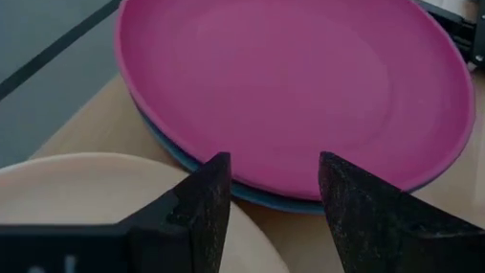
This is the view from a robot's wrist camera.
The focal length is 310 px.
If this photo were rotated 360 degrees, which side would the cream plate at [77, 198] be on, left or right?
left
Pulling the cream plate at [77, 198] to centre it in the picture: is the leading edge its left or right side?
right
